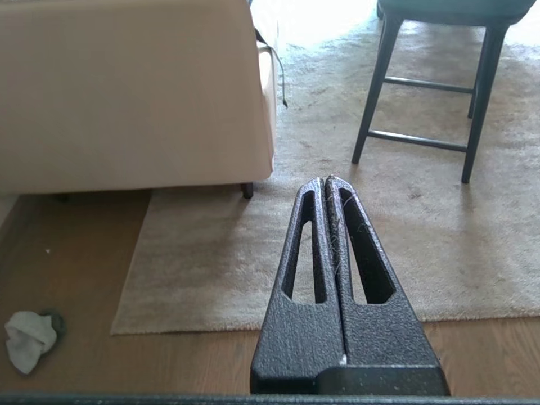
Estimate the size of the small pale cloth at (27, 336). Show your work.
Actual size ≈ 11.6 cm
Endpoints: (8, 320), (45, 352)
Size in pixels = √((45 − 8)² + (352 − 320)²) = 49 px
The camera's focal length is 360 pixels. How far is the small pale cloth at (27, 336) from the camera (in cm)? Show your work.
Distance = focal length × actual size / size in pixels = 360 × 11.6 / 49 = 85.2 cm
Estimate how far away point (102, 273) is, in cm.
106.7
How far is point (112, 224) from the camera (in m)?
1.18
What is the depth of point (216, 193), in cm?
122.7
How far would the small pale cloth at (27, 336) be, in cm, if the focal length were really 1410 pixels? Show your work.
Distance = focal length × actual size / size in pixels = 1410 × 11.6 / 49 = 333.8 cm
